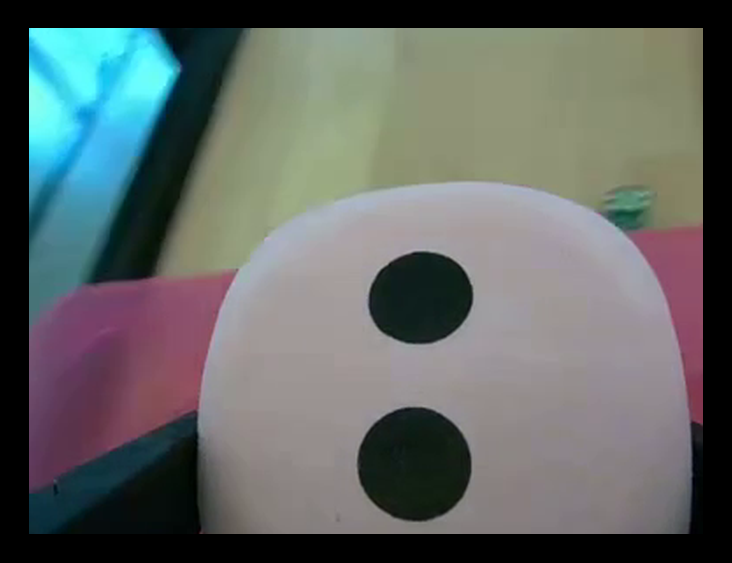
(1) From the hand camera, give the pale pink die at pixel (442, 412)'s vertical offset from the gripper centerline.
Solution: 9 mm up
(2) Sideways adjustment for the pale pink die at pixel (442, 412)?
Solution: 3 mm to the right
